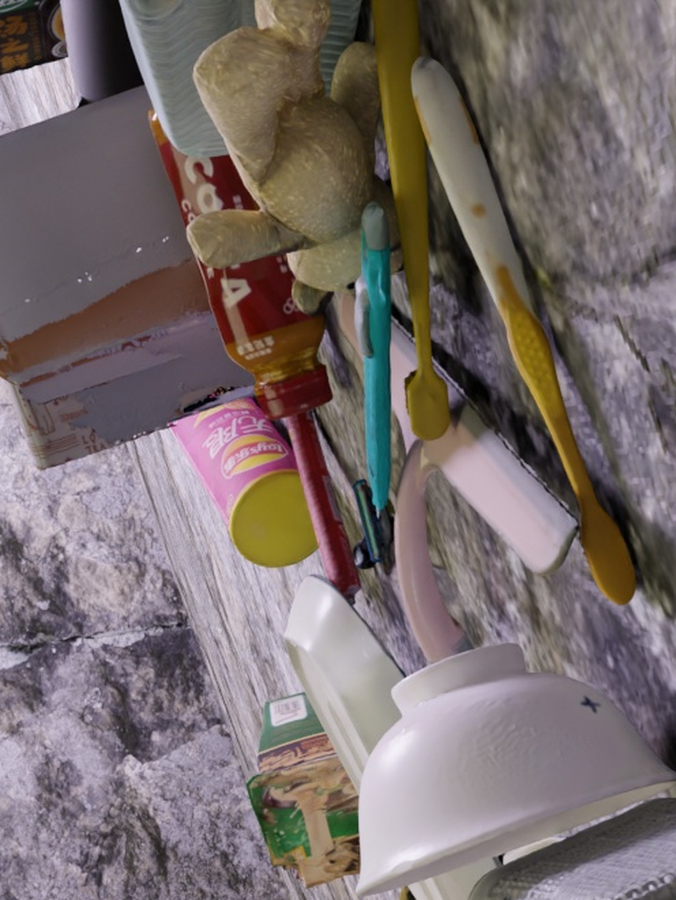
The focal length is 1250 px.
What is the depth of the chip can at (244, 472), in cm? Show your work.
Opposite edges: (213, 405), (298, 564)
Physical size across the line of sight ≈ 13.1 cm
Size in the image = √((298 - 213)² + (564 - 405)²) = 180 px
Depth = focal length · physical size / size in the image = 1250 · 13.1 / 180 = 91.0 cm
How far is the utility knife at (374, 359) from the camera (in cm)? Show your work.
Opposite edges: (376, 203), (374, 510)
Physical size across the line of sight ≈ 11.8 cm
Size in the image = √((376 - 374)² + (510 - 203)²) = 307 px
Depth = focal length · physical size / size in the image = 1250 · 11.8 / 307 = 48.0 cm
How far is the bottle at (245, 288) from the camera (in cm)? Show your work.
Opposite edges: (151, 119), (314, 409)
Physical size across the line of sight ≈ 17.7 cm
Size in the image = √((314 - 151)² + (409 - 119)²) = 333 px
Depth = focal length · physical size / size in the image = 1250 · 17.7 / 333 = 66.4 cm
